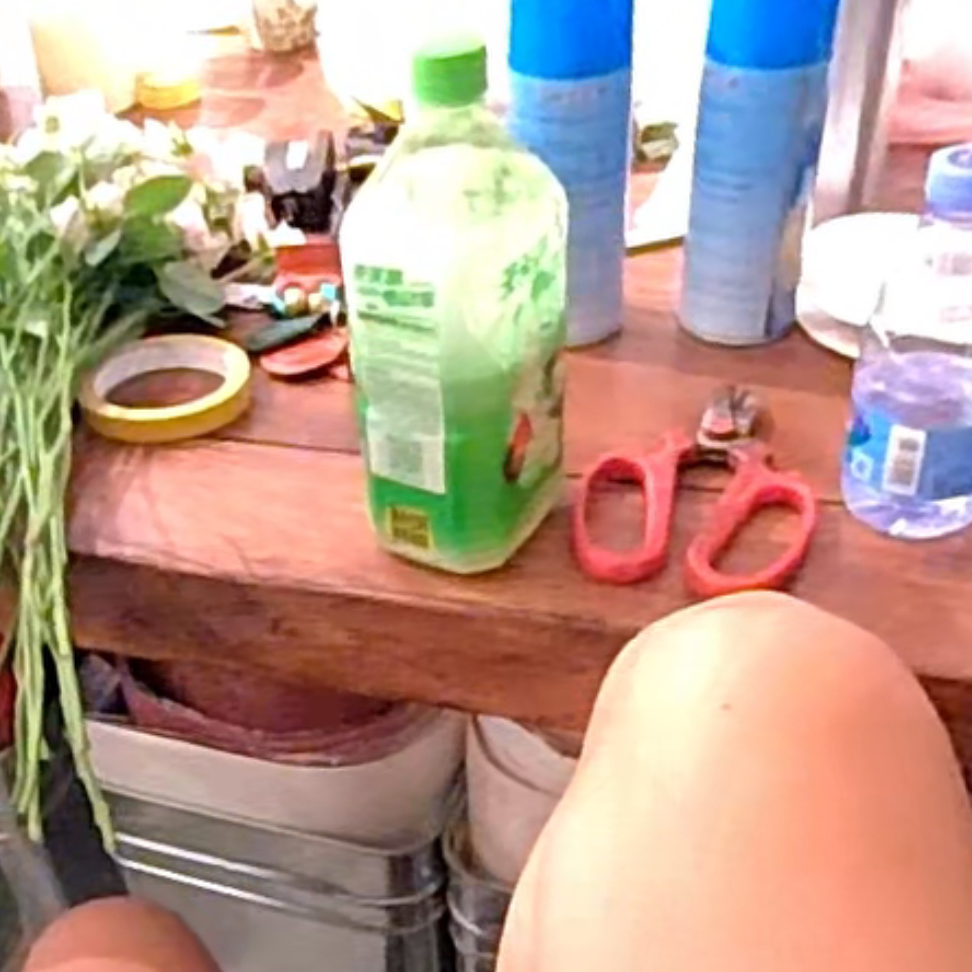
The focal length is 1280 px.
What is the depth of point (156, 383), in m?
0.71
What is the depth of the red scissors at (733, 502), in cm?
60.8
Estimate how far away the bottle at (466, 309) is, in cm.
53.5
